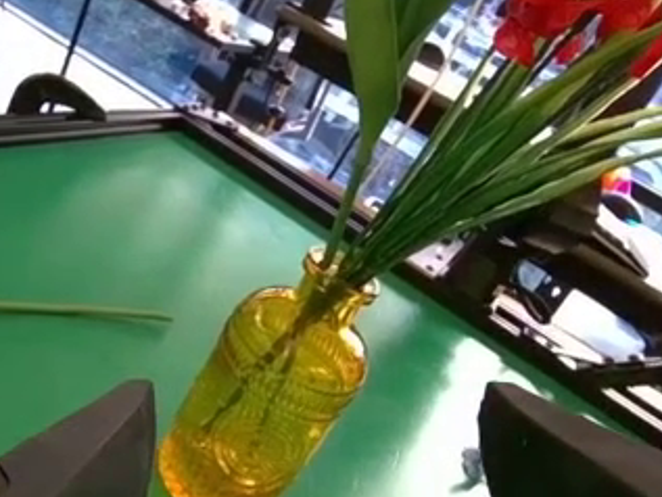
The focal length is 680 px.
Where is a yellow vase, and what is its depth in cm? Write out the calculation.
Position in the image: (262, 416)
Endpoints: (213, 351), (328, 431)
Size in the image = sqrt((328 - 213)^2 + (431 - 351)^2) = 140 px
Physical size: about 6.1 cm
Depth = focal length * physical size / size in the image = 680 * 6.1 / 140 = 29.6 cm
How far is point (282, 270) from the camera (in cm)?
61.7
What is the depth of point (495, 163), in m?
0.225
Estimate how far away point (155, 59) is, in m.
3.465
